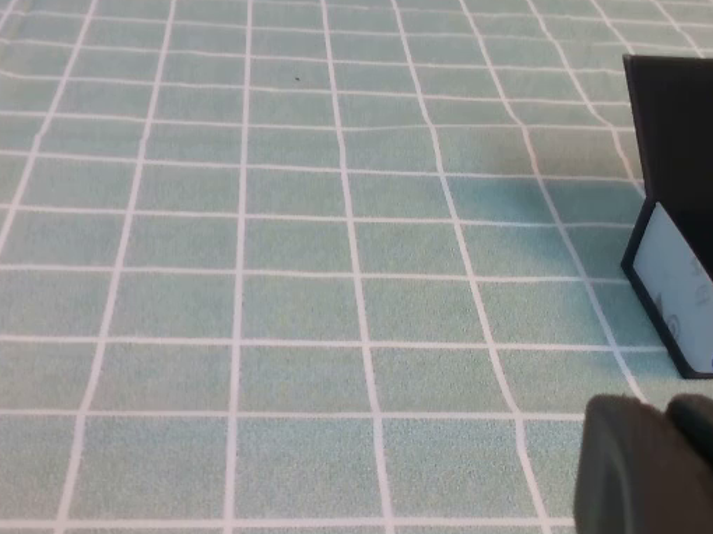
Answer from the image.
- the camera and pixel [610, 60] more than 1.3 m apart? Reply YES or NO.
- NO.
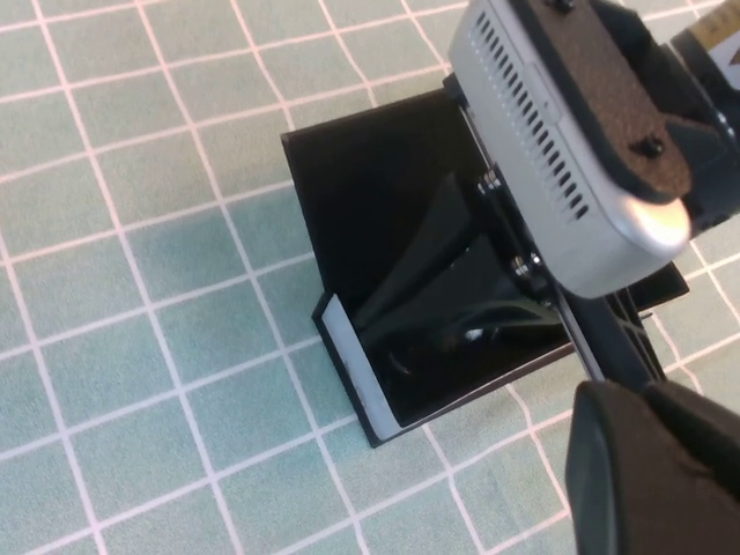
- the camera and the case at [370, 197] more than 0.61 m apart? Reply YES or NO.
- NO.
